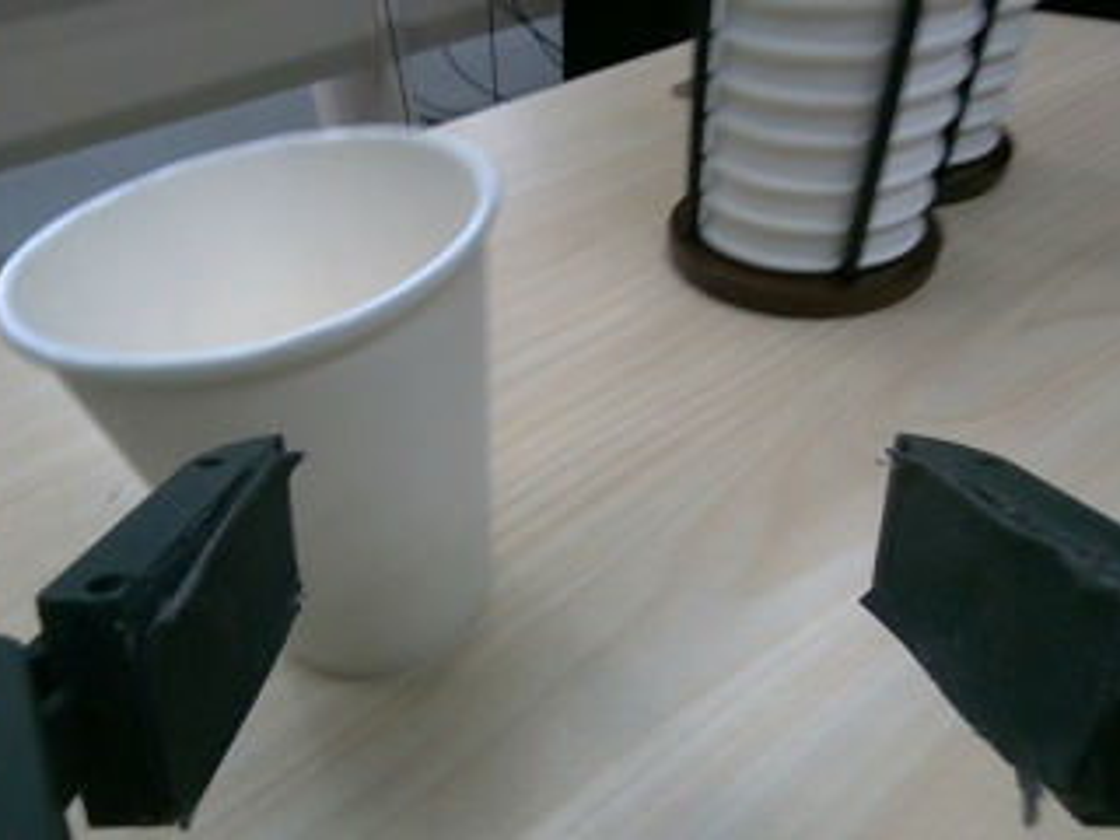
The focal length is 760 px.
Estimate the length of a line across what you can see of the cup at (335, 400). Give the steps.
Physical span ≈ 7.0 cm
Edge pixels: (72, 394), (488, 405)
Apparent span = √((488 - 72)² + (405 - 394)²) = 416 px
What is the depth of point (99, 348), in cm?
14.0
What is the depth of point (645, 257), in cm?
31.6
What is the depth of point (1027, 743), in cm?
7.3
